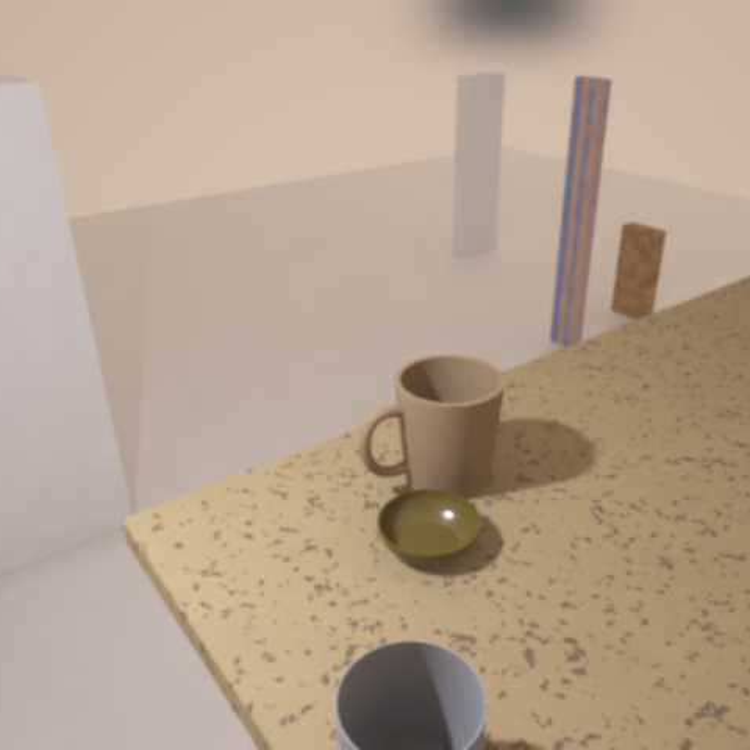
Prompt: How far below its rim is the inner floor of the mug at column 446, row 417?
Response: 0.098 m

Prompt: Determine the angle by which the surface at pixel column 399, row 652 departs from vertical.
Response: 1 degree

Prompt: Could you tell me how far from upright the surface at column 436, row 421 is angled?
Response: 4 degrees

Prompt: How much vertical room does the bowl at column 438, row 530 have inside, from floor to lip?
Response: 0.022 m

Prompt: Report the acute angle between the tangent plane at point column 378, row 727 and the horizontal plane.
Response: 84 degrees

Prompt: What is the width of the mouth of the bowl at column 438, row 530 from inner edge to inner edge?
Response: 0.079 m

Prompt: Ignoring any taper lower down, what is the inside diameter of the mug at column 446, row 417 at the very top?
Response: 0.083 m

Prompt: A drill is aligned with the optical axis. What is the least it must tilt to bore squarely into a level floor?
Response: 62 degrees

